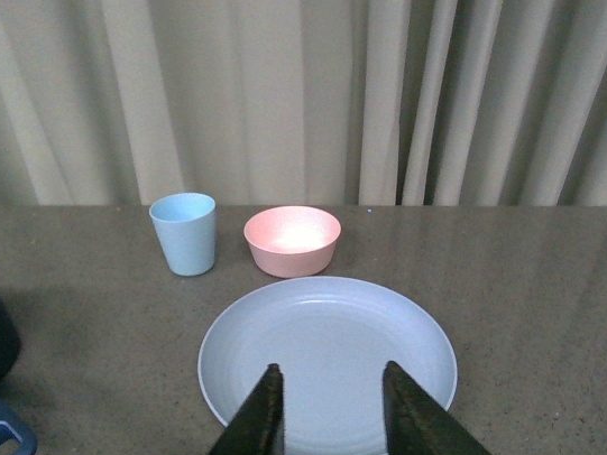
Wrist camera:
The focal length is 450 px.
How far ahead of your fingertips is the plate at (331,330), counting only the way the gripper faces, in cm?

28.3 cm

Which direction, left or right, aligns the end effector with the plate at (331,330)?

right

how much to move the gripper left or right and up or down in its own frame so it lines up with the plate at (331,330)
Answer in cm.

right by 2.7 cm / down by 20.2 cm

